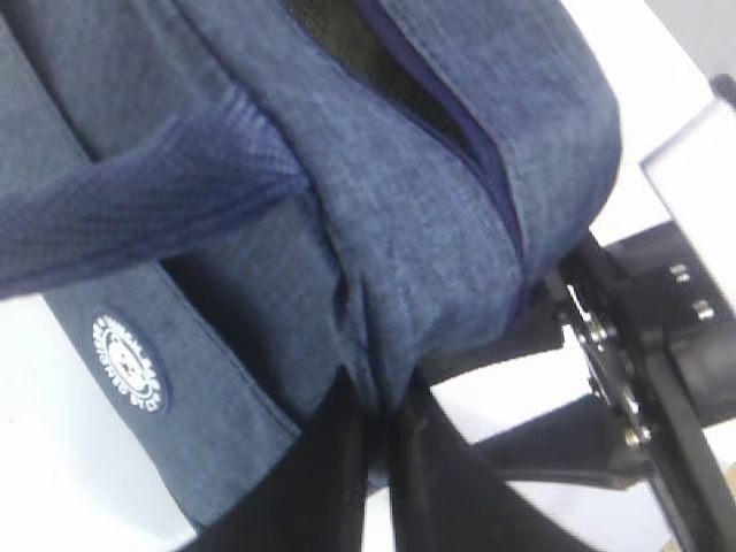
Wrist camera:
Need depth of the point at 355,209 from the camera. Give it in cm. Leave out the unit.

10

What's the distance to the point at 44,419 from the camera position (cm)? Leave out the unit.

23

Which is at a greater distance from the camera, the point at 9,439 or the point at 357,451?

point at 9,439

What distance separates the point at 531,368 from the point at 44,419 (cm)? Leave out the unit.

25

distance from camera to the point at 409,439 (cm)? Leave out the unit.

9

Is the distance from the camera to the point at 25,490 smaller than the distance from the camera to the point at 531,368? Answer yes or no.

Yes

